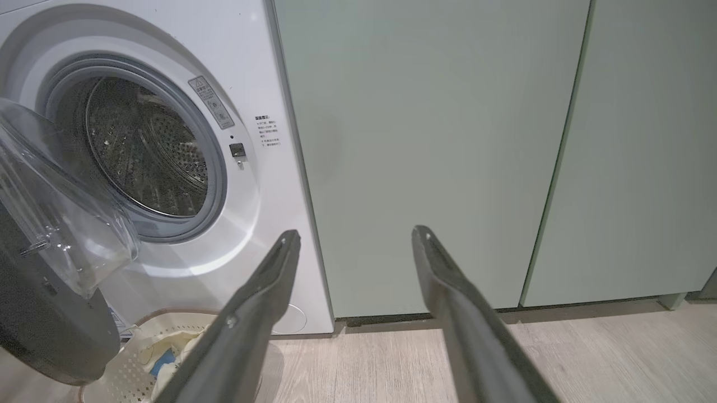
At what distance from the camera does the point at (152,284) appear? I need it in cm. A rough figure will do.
57 centimeters
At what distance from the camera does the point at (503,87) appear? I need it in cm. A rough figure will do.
38 centimeters
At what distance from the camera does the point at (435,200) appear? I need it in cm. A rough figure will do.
46 centimeters
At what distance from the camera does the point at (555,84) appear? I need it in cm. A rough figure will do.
37 centimeters
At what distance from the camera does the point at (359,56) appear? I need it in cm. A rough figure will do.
36 centimeters
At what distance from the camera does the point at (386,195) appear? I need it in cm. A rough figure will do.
45 centimeters
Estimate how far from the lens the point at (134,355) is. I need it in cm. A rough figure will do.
54 centimeters
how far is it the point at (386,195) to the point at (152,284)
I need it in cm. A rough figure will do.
53 centimeters
